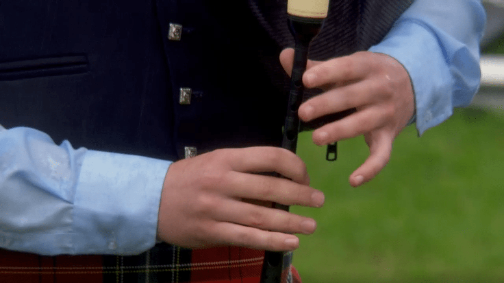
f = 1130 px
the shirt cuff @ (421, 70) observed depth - 107.6 cm
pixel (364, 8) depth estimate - 110.2 cm
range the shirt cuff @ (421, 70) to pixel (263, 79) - 15.8 cm
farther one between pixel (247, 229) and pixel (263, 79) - Pixel (263, 79)
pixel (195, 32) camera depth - 107.9 cm
